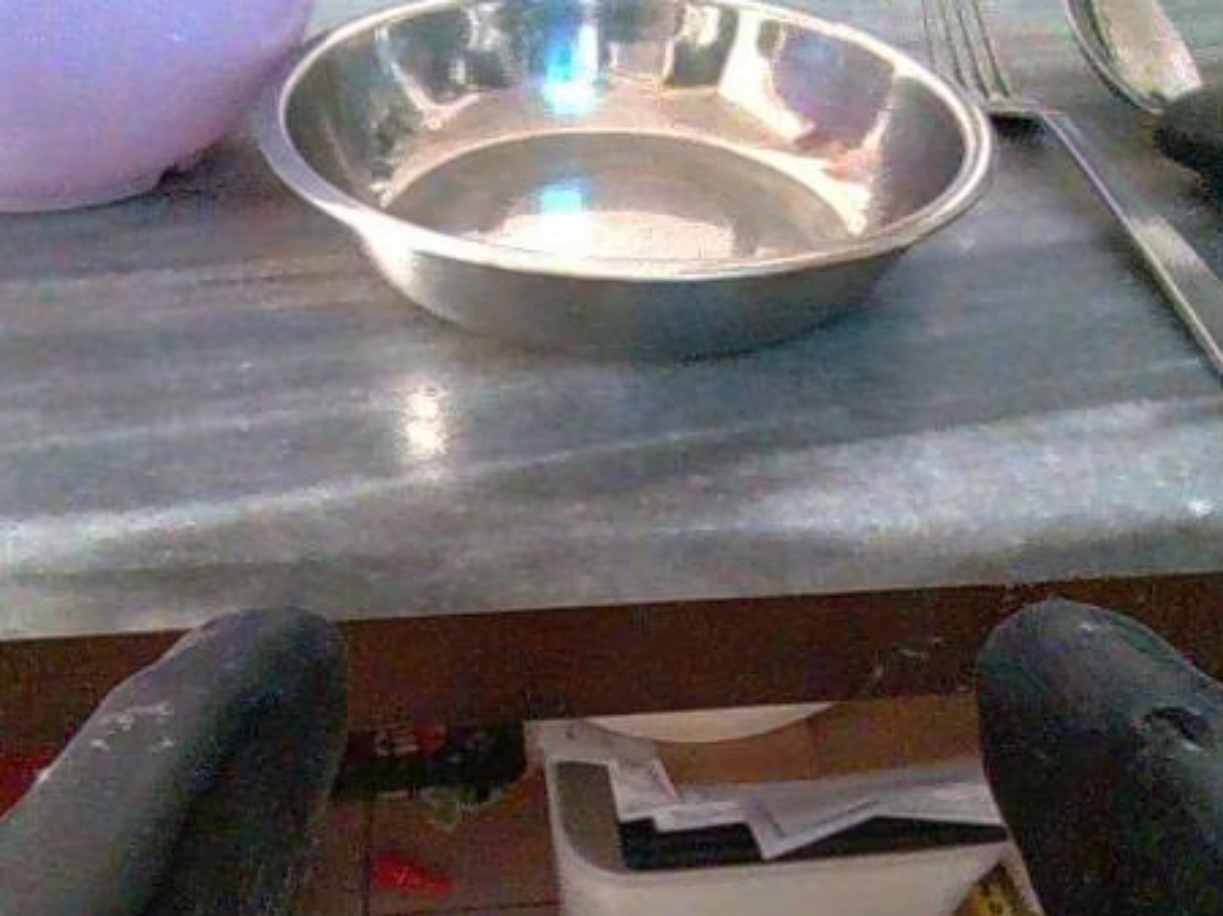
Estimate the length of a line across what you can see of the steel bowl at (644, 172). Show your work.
True span ≈ 13.3 cm
Edge pixels: (259, 137), (971, 202)
Apparent span = sqrt((971 - 259)^2 + (202 - 137)^2) = 715 px
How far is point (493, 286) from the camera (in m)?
0.185
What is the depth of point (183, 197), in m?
0.240
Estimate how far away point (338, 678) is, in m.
0.098
